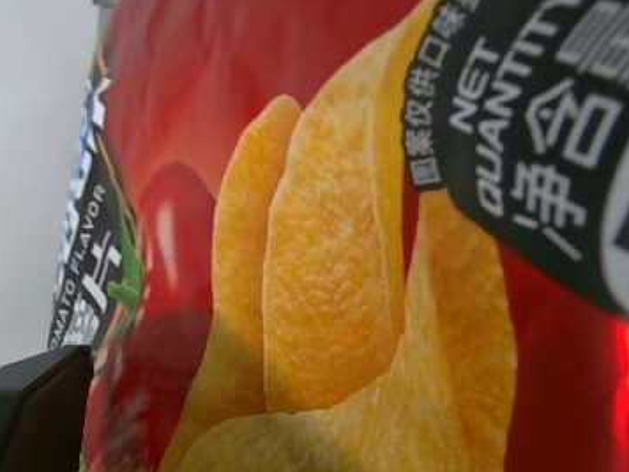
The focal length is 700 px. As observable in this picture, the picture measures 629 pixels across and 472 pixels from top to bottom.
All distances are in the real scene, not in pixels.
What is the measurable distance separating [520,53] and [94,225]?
0.08m

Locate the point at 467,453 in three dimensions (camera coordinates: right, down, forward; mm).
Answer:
(14, 20, 63)

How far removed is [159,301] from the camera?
9.8 centimetres

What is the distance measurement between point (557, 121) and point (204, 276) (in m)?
0.04

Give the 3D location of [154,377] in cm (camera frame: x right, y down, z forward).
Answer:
(-2.2, 2.0, 9.4)

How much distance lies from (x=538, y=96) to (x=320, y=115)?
0.85 inches

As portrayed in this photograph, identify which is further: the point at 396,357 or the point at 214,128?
the point at 214,128

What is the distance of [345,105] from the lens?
0.249 feet

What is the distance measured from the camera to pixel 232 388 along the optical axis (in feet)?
0.27

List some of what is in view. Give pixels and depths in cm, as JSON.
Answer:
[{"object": "bag", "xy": [364, 322], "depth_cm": 7.2}]

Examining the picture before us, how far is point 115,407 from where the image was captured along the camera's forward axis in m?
0.10

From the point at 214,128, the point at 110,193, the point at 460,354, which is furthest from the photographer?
the point at 110,193

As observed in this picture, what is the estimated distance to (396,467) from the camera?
6.6cm

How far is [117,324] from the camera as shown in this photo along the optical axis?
109mm

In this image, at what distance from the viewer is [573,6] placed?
0.07 metres

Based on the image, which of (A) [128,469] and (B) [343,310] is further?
(A) [128,469]

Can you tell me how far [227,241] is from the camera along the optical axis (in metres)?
0.09
